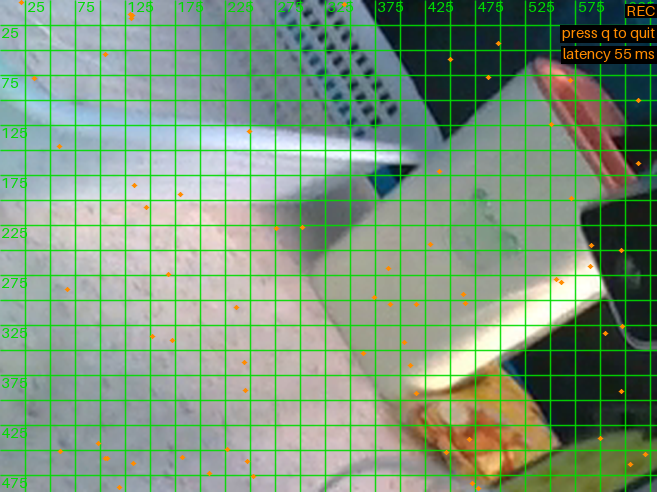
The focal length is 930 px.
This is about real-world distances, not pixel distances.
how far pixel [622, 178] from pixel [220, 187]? 23.2 centimeters
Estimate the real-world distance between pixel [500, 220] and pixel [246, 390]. 17.2 centimeters
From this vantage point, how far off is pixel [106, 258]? 50.1 centimeters
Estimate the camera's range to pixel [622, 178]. 53.8 centimeters
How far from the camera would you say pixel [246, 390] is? 51.1 centimeters
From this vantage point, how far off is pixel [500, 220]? 53.6 centimeters
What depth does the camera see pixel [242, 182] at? 55.6 centimeters
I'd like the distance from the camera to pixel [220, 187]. 55.6 centimeters
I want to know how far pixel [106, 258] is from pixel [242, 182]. 9.4 centimeters
